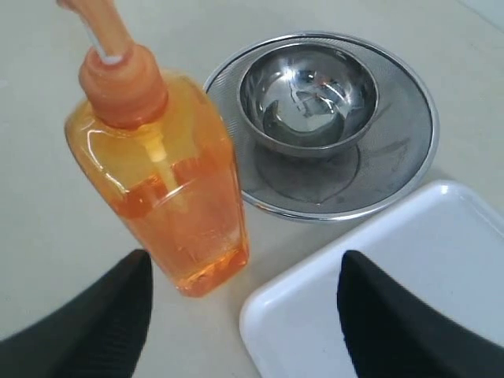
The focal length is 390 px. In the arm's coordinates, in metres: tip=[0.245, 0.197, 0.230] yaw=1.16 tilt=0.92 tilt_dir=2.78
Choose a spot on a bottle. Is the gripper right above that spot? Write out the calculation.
Bottle: pixel (147, 137)
Where the gripper would land: (258, 363)
Offset right in the picture ≈ -0.053 m
Offset up in the picture ≈ 0.081 m
Picture right, in the arm's axes = (cos(yaw), sin(yaw)) = (cos(1.16), sin(1.16)) = (0.399, 0.917)
Picture up, in the arm's axes = (-sin(yaw), cos(yaw)) = (-0.917, 0.399)
Move = offset right × picture right + offset up × picture up = -0.053 × (0.399, 0.917) + 0.081 × (-0.917, 0.399) = (-0.095, -0.016) m
Target = tip + move = (0.245, 0.197) + (-0.095, -0.016) = (0.150, 0.181) m
Length of the move = √((-0.095)² + (-0.016)²) = 0.096 m
Lined up (within 0.02 m)? 0.096 ≥ 0.02, so no
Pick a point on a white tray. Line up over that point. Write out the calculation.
White tray: pixel (438, 242)
Where the gripper would land: (258, 363)
Offset right in the picture ≈ 0.166 m
Offset up in the picture ≈ 0.102 m
Picture right, in the arm's axes = (cos(yaw), sin(yaw)) = (cos(1.16), sin(1.16)) = (0.399, 0.917)
Picture up, in the arm's axes = (-sin(yaw), cos(yaw)) = (-0.917, 0.399)
Move = offset right × picture right + offset up × picture up = 0.166 × (0.399, 0.917) + 0.102 × (-0.917, 0.399) = (-0.027, 0.193) m
Target = tip + move = (0.245, 0.197) + (-0.027, 0.193) = (0.218, 0.390) m
Length of the move = √((-0.027)² + 0.193²) = 0.195 m
Lined up to begin with (within 0.02 m)? 0.195 ≥ 0.02, so no
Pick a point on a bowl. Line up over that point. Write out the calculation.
Bowl: pixel (309, 94)
Where the gripper would land: (258, 363)
Offset right in the picture ≈ 0.055 m
Offset up in the picture ≈ 0.254 m
Picture right, in the arm's axes = (cos(yaw), sin(yaw)) = (cos(1.16), sin(1.16)) = (0.399, 0.917)
Picture up, in the arm's axes = (-sin(yaw), cos(yaw)) = (-0.917, 0.399)
Move = offset right × picture right + offset up × picture up = 0.055 × (0.399, 0.917) + 0.254 × (-0.917, 0.399) = (-0.211, 0.152) m
Target = tip + move = (0.245, 0.197) + (-0.211, 0.152) = (0.034, 0.349) m
Length of the move = √((-0.211)² + 0.152²) = 0.260 m
Lined up to begin with (within 0.02 m)? 0.260 ≥ 0.02, so no
